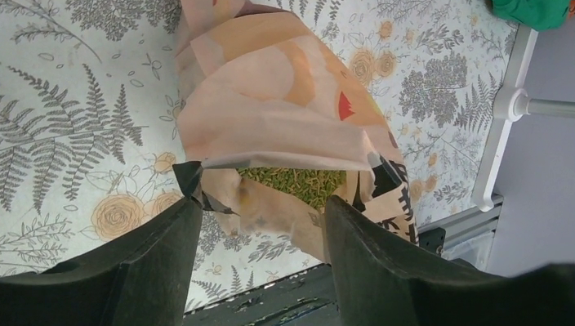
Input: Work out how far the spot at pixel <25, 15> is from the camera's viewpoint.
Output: 20.8 centimeters
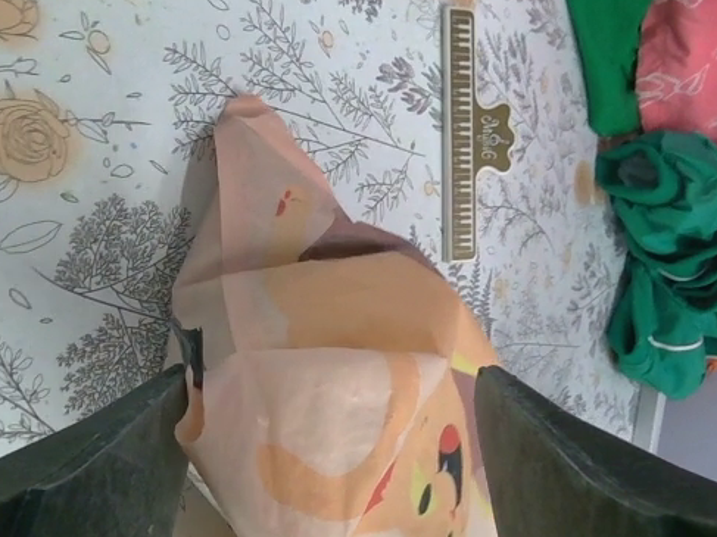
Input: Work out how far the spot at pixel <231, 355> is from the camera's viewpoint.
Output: 16.6 centimeters
